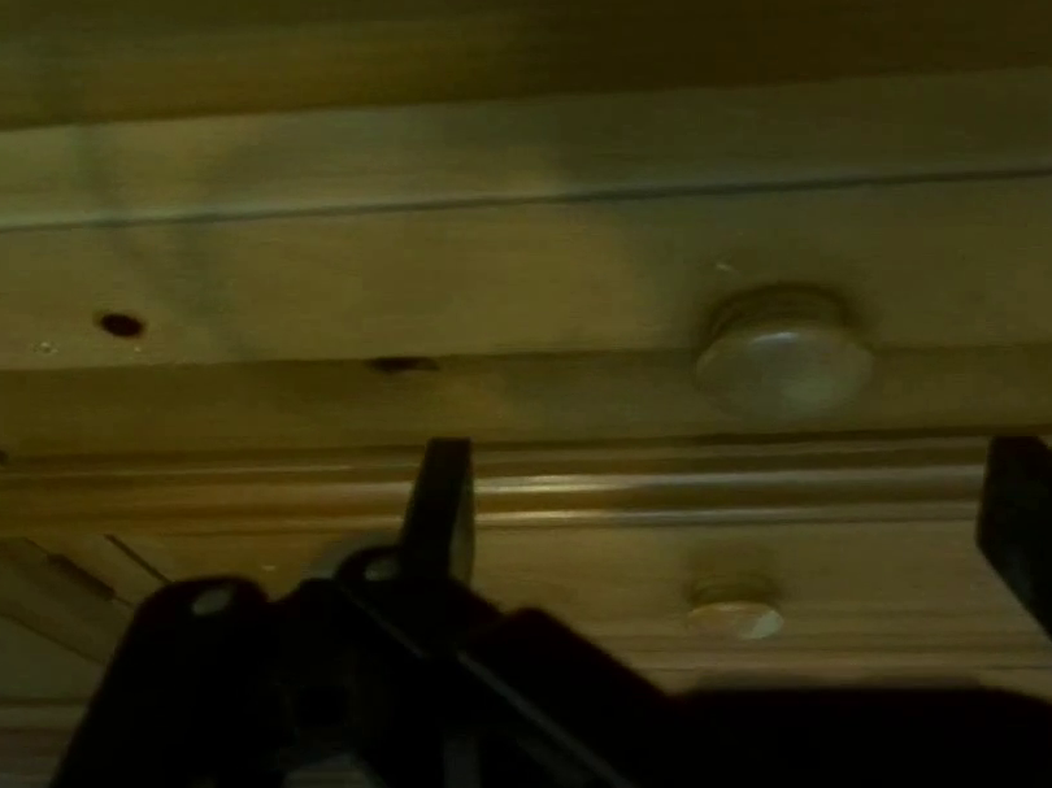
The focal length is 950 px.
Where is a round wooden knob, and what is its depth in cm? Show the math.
Pixel: (783, 366)
Endpoints: (699, 354), (870, 354)
Size in pixels = 870 − 699 = 171 px
Physical size ≈ 4.1 cm
Distance from the camera = focal length × physical size / size in pixels = 950 × 4.1 / 171 = 22.8 cm
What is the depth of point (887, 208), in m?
0.206
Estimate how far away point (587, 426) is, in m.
0.290
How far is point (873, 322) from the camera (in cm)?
23.8
